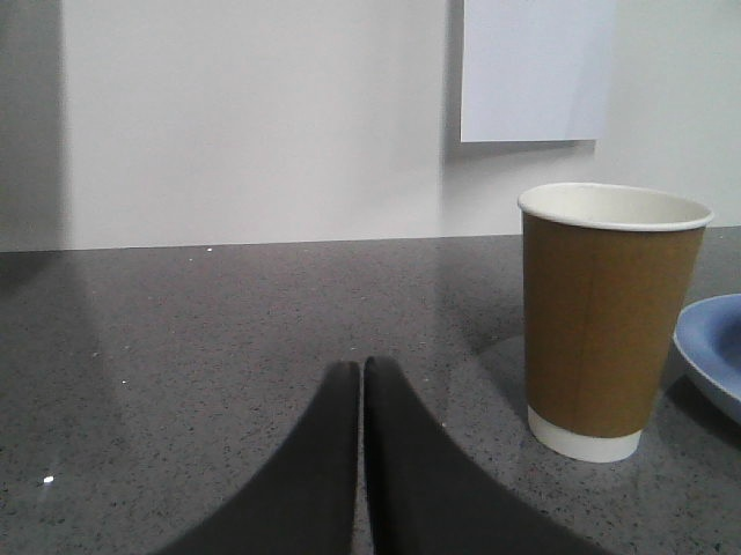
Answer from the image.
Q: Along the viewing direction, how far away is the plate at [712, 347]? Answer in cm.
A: 39.1cm.
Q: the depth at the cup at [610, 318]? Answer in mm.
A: 262mm.
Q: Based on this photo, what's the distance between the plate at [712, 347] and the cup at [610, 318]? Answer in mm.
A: 184mm.
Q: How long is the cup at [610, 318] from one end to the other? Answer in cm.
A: 14.9cm.
